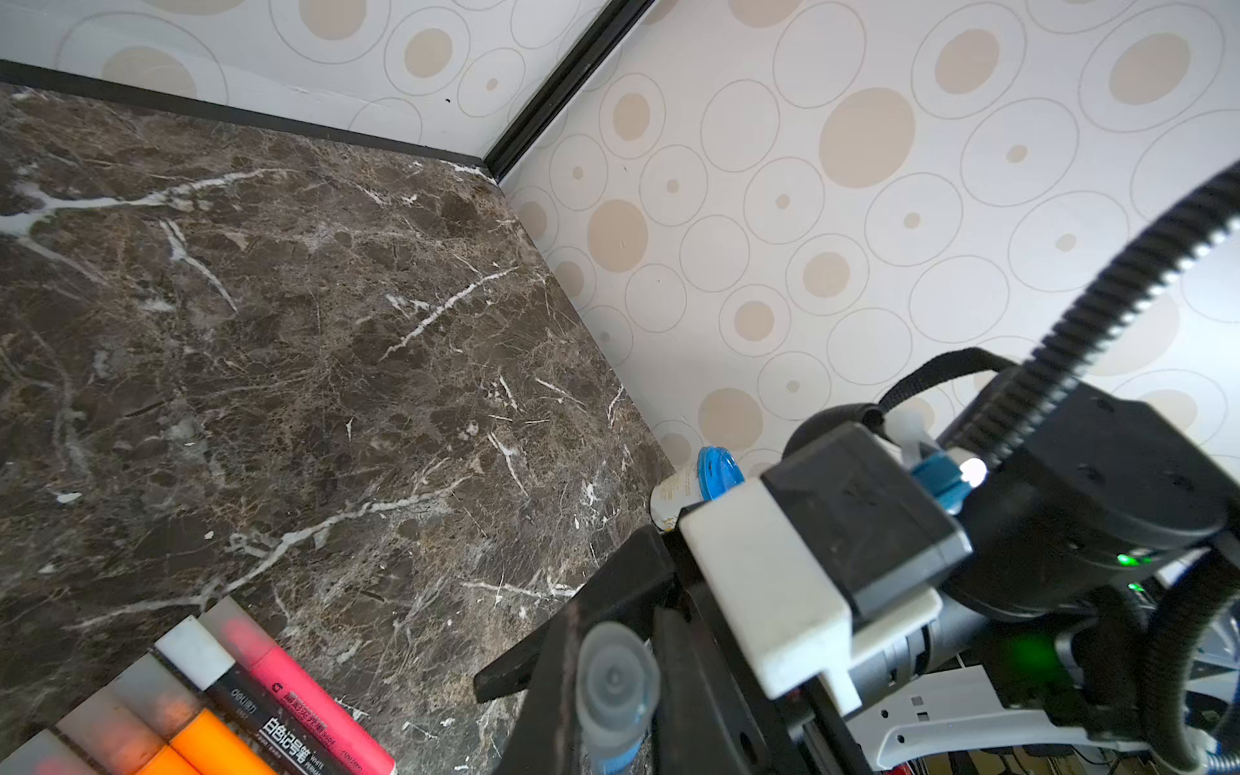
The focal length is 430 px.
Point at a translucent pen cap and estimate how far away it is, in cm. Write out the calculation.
Position in the image: (148, 687)
Endpoints: (126, 669), (186, 725)
Apparent size = √((186 − 126)² + (725 − 669)²) = 82 px
True size ≈ 3.6 cm
Depth = focal length × true size / apparent size = 430 × 3.6 / 82 = 18.9 cm
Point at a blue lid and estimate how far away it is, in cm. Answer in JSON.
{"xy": [721, 475], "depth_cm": 53.9}
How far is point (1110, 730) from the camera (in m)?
0.162
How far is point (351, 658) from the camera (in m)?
0.266
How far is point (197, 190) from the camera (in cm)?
32.0
